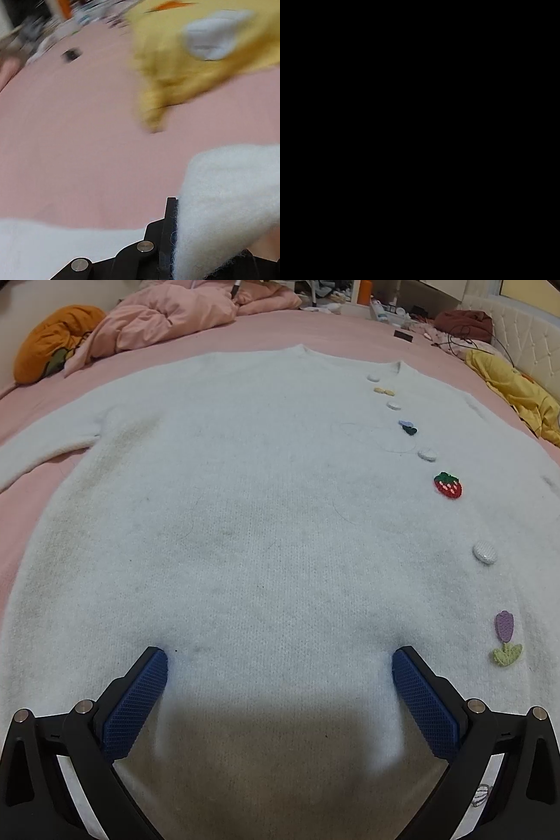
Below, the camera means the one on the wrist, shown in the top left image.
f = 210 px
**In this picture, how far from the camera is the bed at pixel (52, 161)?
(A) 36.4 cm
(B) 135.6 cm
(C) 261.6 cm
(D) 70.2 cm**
A

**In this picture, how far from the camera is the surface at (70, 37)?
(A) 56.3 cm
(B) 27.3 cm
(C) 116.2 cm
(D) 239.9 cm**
C

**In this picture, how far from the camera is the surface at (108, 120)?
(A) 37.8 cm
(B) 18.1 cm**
A

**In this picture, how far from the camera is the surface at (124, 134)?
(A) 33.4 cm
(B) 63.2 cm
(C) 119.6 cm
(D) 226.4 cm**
A

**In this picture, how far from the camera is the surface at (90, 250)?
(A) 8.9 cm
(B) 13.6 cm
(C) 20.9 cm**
C

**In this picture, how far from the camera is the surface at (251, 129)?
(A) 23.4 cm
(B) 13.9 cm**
A

